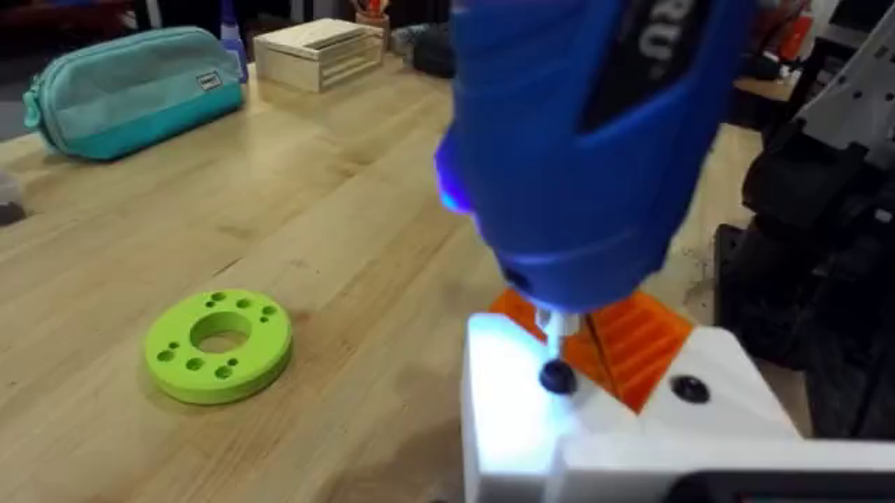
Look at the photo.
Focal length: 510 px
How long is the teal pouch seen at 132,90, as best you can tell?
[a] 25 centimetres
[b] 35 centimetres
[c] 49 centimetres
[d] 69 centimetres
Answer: a
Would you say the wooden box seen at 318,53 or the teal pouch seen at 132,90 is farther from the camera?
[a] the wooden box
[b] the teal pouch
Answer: a
